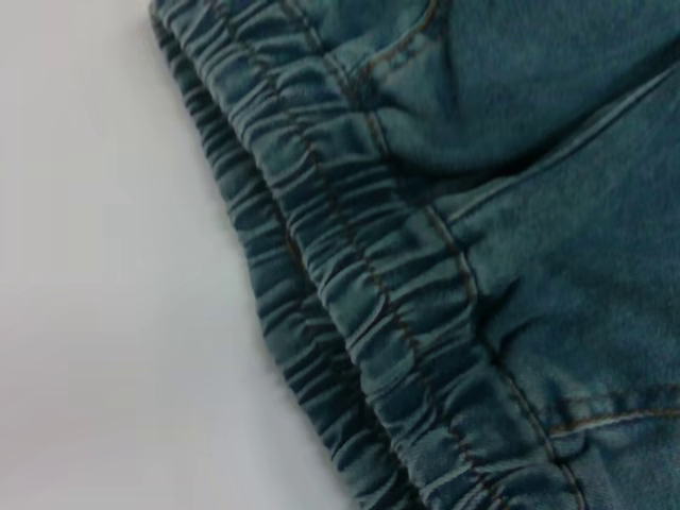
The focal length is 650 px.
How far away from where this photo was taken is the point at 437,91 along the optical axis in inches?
8.69

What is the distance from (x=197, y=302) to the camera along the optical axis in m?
0.215

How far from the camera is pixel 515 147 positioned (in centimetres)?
21.6

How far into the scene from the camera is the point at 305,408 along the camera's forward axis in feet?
0.673

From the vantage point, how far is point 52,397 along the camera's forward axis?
0.212 metres

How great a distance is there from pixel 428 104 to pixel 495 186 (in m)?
0.036

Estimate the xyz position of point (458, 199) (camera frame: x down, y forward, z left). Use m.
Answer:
(-0.019, 0.209, -0.041)

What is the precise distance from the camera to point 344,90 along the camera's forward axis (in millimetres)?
218

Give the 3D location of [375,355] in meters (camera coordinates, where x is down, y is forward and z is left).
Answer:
(0.030, 0.200, -0.013)

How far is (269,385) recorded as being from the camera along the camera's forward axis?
208 millimetres

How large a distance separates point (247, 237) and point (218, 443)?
2.64 inches

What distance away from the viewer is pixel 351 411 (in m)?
0.204

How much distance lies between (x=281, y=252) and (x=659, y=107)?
5.17 inches

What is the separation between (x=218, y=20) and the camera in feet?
0.732

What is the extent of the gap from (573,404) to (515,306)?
1.34 inches

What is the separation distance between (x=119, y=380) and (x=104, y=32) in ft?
0.409

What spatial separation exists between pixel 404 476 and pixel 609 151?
12.2cm

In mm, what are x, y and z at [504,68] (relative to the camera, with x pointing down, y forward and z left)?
(-65, 222, -58)
